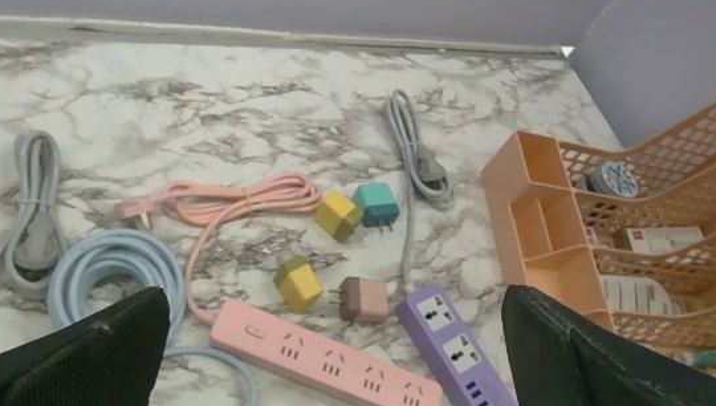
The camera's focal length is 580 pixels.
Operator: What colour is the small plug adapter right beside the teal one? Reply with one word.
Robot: Yellow
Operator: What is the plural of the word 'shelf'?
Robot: Shelves
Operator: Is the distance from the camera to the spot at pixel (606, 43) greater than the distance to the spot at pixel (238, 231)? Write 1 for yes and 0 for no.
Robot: 1
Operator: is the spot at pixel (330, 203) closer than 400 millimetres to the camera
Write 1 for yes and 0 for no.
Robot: 0
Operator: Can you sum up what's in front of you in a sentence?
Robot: A marble-patterned surface holds power strips, coiled cables and small plug adapters, with an orange basket on the right.
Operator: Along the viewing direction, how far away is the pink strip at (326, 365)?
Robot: 533 millimetres
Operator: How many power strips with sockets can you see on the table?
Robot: There are two power strips with sockets in view.
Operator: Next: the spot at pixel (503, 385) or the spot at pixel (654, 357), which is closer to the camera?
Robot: the spot at pixel (654, 357)
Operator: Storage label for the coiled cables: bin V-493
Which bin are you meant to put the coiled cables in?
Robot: The coiled cables go in bin V-493.
